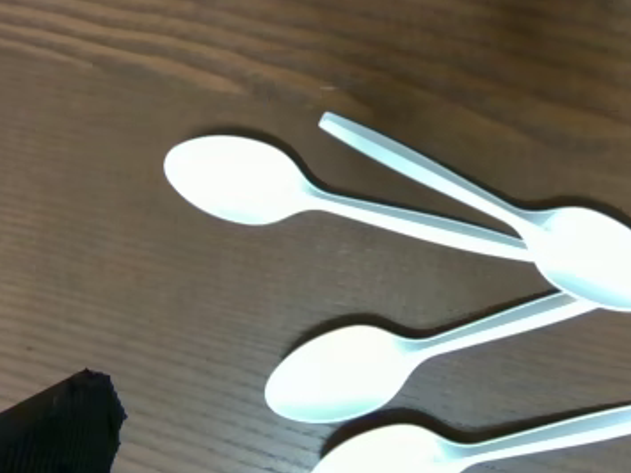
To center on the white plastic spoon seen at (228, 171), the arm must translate left.
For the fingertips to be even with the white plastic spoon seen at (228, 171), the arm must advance 0.168 m.
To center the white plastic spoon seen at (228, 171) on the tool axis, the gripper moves 0.068 m left and 0.030 m down.
